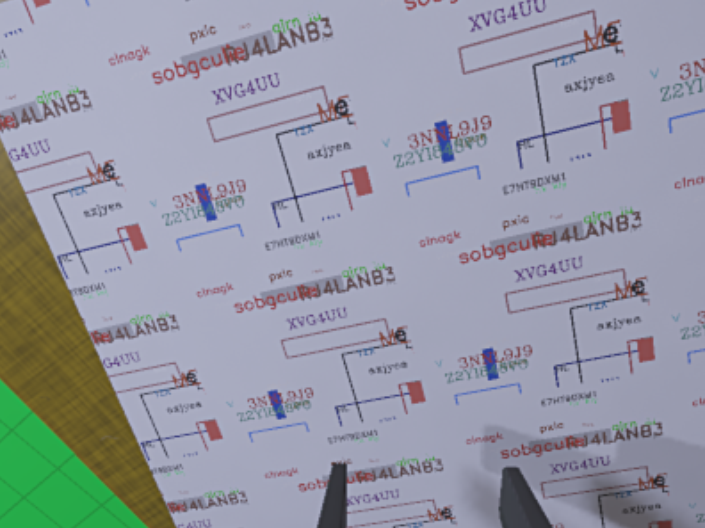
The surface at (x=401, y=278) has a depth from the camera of 16 centimeters.
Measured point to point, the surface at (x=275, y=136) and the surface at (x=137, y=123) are 4 centimeters apart.
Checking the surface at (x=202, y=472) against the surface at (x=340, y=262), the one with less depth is the surface at (x=340, y=262).
